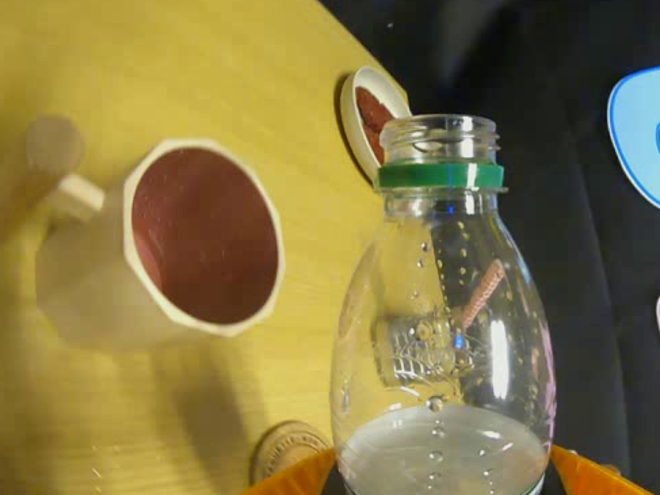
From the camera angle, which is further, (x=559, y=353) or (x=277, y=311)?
(x=559, y=353)

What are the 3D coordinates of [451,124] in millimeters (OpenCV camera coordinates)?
(27, -33, 96)

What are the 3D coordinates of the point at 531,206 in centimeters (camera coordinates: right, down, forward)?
(30.5, -7.5, 62.7)

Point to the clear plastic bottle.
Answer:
(441,373)

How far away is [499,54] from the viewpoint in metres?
0.721

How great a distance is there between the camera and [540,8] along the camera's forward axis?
2.279 feet

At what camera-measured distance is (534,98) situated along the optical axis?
66.3 centimetres

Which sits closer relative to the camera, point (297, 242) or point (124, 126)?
point (124, 126)

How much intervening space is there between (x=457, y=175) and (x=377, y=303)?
38mm

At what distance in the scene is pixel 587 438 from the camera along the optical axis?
0.503m

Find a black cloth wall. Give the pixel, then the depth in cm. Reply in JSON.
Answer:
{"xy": [545, 8], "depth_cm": 68.8}

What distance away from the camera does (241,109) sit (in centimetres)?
41.1

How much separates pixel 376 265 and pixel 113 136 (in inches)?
10.03

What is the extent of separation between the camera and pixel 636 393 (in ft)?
1.573

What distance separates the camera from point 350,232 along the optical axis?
50.3 cm

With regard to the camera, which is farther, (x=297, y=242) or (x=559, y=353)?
(x=559, y=353)

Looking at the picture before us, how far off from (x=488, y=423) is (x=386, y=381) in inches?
1.03

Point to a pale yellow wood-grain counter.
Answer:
(18, 34)

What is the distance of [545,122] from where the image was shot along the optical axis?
64.4 cm

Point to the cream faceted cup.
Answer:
[167, 246]

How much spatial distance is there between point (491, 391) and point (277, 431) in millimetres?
230
